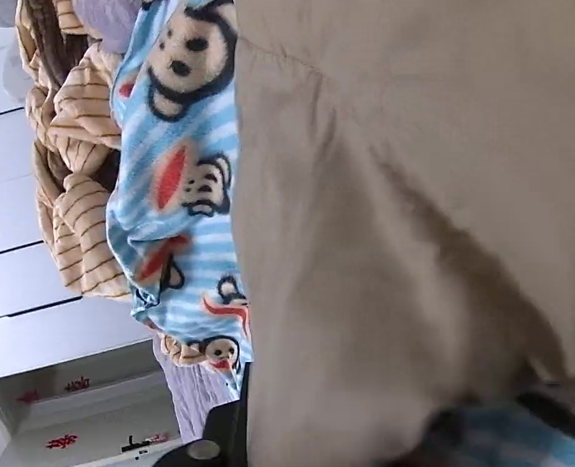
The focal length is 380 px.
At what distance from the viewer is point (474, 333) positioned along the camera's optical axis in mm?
65

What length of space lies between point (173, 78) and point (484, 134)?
15.8 cm

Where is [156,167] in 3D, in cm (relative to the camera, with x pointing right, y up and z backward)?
(-8.5, 4.4, -23.8)

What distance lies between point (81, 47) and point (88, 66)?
0.10 m

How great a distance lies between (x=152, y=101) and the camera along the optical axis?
0.20 metres

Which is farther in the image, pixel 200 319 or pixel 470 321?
pixel 200 319

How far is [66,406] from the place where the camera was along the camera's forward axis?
9.801 ft

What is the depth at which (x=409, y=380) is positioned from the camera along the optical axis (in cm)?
6.7

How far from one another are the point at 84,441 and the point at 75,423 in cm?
43.7

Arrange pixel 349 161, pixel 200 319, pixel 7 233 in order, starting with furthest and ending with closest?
pixel 7 233 → pixel 200 319 → pixel 349 161

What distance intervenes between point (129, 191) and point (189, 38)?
0.14 m

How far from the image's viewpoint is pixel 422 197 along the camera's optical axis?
0.08 meters

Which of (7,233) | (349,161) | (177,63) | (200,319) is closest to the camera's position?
(349,161)

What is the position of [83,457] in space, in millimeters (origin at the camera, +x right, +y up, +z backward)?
(-1419, -1527, -2049)

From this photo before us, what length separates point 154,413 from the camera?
8.759ft

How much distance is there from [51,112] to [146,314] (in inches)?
11.79

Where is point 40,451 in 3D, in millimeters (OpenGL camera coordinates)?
(-1927, -1639, -2158)

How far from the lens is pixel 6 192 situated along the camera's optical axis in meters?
1.69

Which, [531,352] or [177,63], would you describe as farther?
[177,63]

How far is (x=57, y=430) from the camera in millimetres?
2488

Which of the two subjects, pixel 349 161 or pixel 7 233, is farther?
pixel 7 233

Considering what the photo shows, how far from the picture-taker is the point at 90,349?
2079mm

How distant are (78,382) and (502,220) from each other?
458.6 cm
